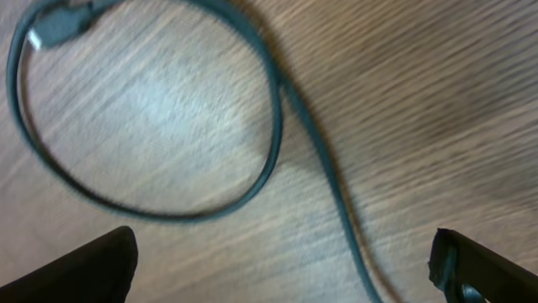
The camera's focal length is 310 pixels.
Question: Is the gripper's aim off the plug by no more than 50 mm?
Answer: No.

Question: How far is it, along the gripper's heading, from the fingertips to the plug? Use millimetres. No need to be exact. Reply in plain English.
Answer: Around 74 mm forward.

